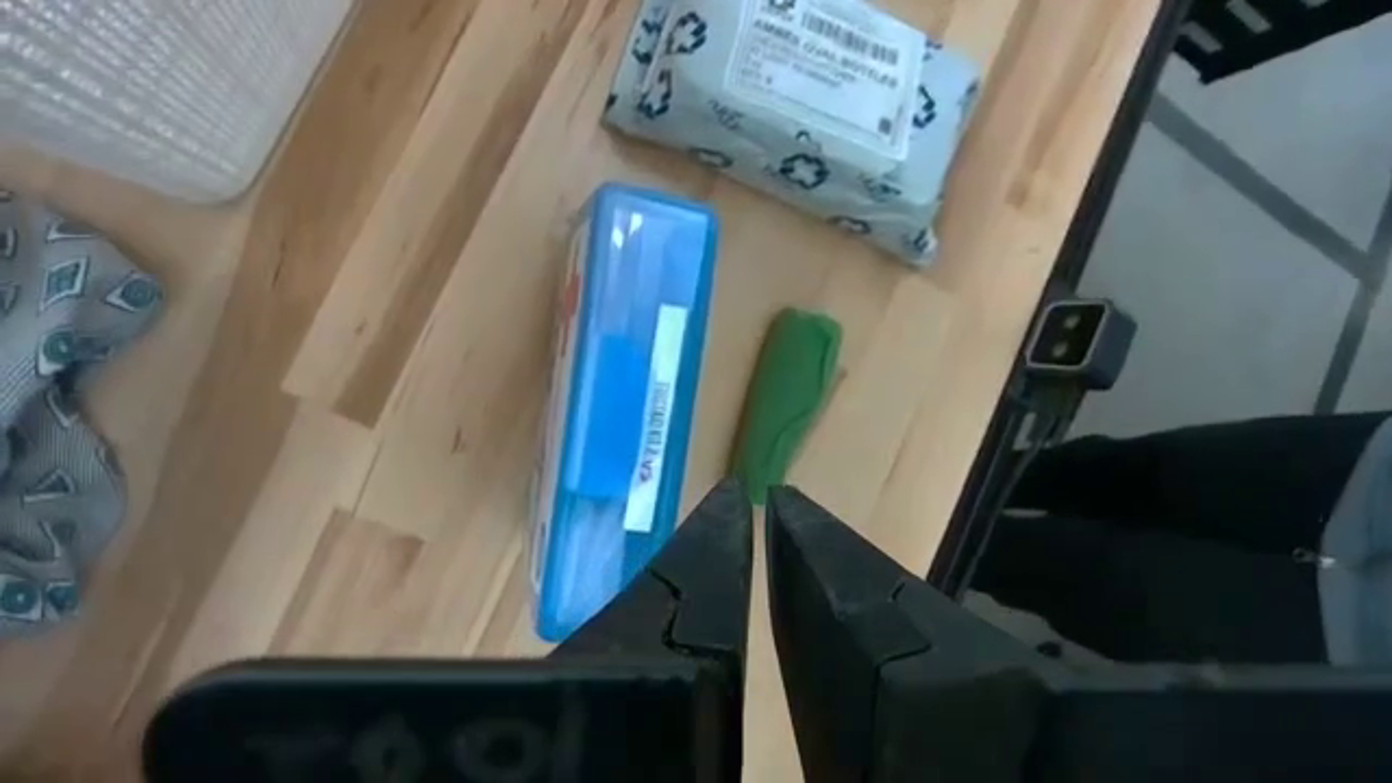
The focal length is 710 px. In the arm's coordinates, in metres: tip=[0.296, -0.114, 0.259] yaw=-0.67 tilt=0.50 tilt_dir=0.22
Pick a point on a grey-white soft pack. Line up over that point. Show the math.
Grey-white soft pack: pixel (799, 90)
Spot straight below the gripper: (610, 468)
Offset right in the image ≈ 0.108 m
Offset up in the image ≈ 0.175 m
Image right, in the arm's axes = (cos(yaw), sin(yaw)) = (cos(-0.67), sin(-0.67)) = (0.784, -0.621)
Image up, in the arm's axes = (-sin(yaw), cos(yaw)) = (0.621, 0.784)
Move = offset right × image right + offset up × image up = 0.108 × (0.784, -0.621) + 0.175 × (0.621, 0.784) = (0.193, 0.070) m
New position = tip + move = (0.296, -0.114) + (0.193, 0.070) = (0.489, -0.044) m
Distance to move = √(0.193² + 0.070²) = 0.205 m
Already lined up (within 0.02 m)? 0.205 ≥ 0.02, so no
